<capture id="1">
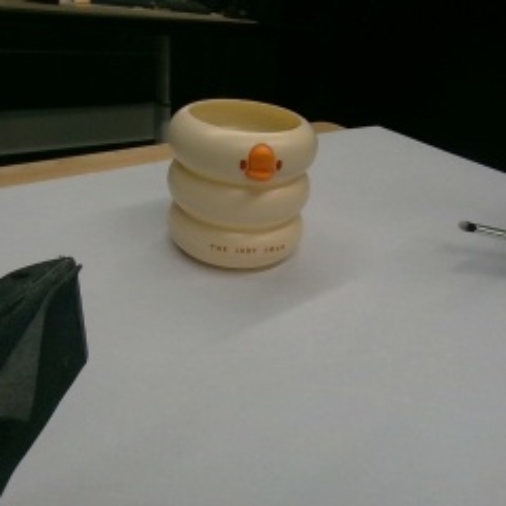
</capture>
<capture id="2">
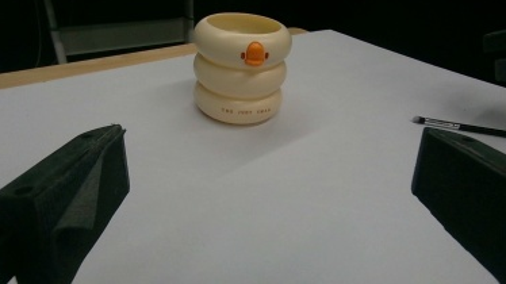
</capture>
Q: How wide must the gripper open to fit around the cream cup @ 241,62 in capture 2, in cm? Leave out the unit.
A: 9.8
